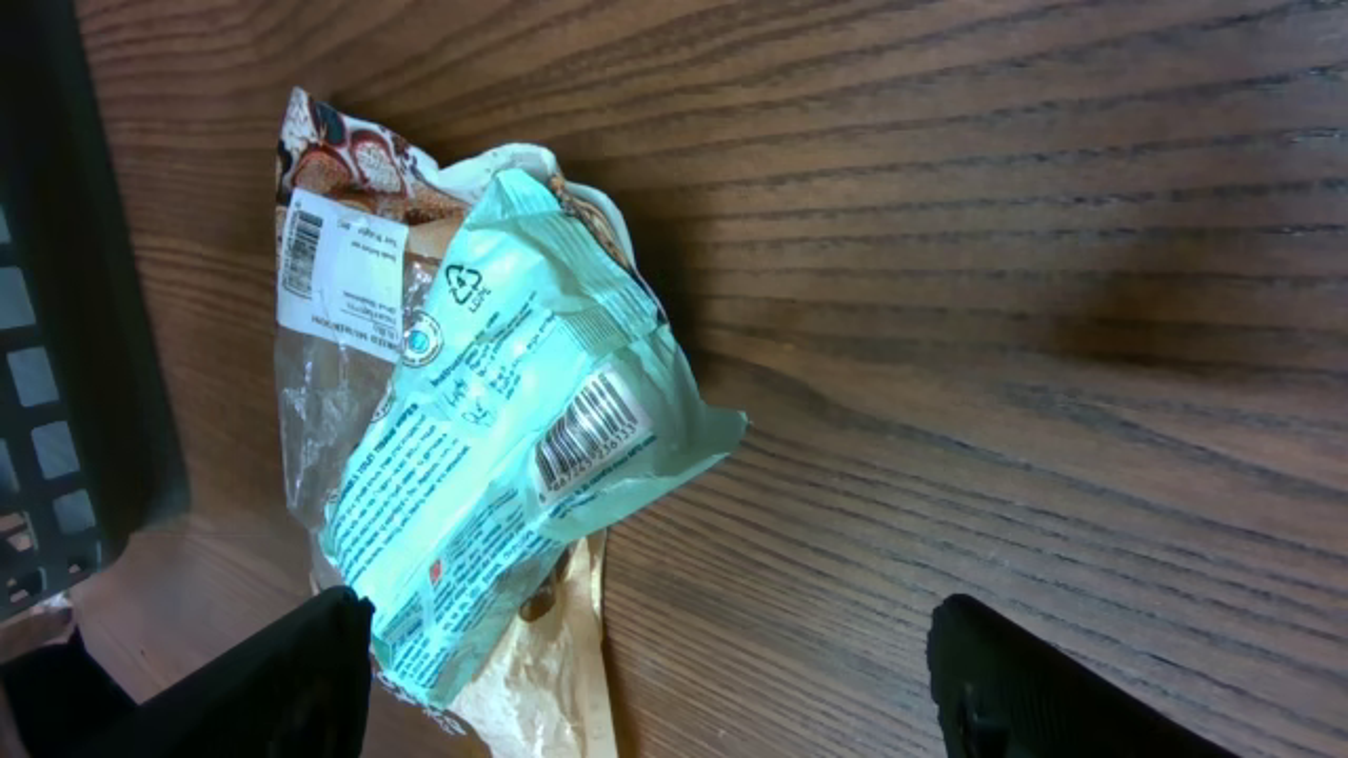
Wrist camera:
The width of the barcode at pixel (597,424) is 0.012 meters.
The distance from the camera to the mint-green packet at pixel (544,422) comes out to 0.147 meters.
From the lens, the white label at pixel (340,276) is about 0.184 meters away.
